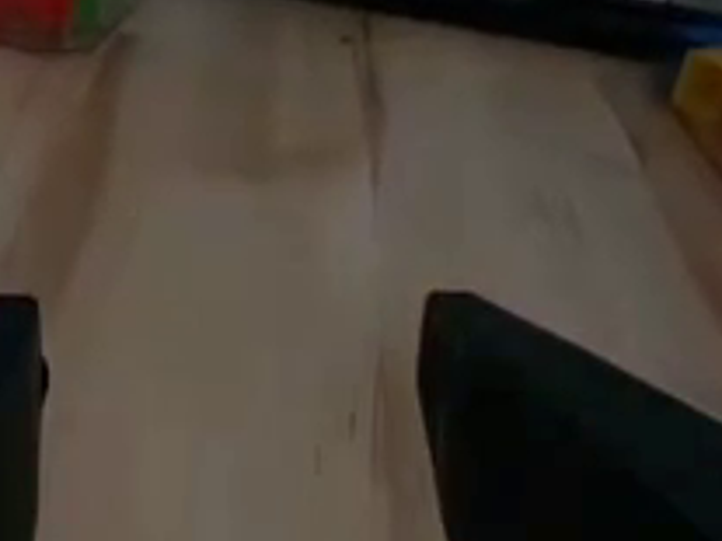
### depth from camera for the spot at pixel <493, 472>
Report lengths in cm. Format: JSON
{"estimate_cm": 9.5}

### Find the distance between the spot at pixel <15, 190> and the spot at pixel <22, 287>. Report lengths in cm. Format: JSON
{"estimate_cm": 6.8}

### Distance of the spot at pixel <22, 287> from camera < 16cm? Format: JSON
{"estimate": false}

